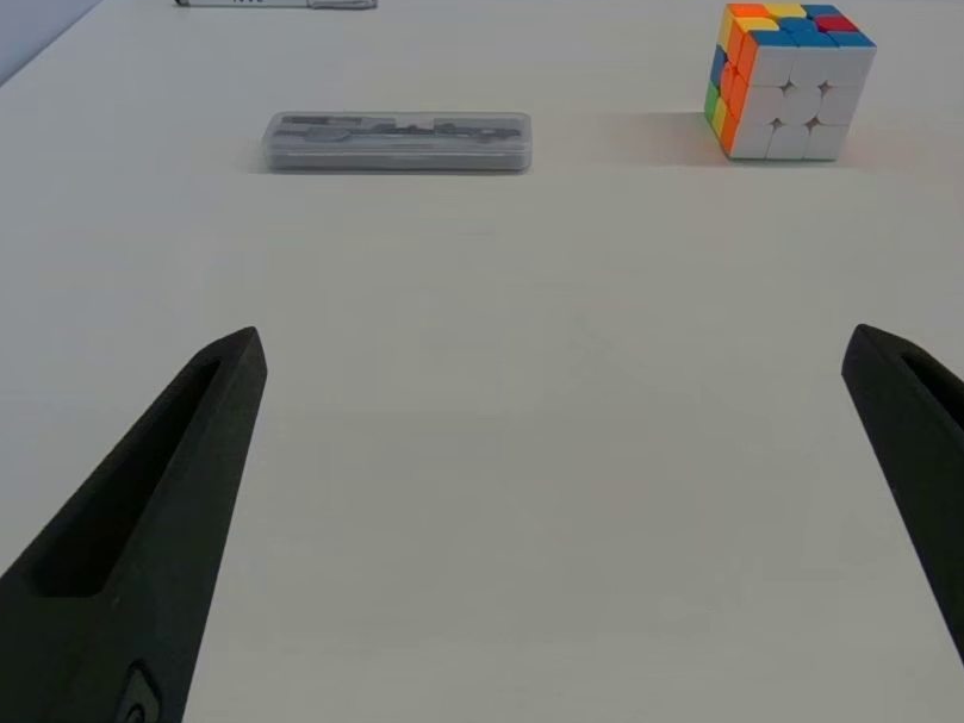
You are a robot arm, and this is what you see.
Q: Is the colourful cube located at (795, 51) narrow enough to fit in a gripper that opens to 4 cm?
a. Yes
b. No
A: b
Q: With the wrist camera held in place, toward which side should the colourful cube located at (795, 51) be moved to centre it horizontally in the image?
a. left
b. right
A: a
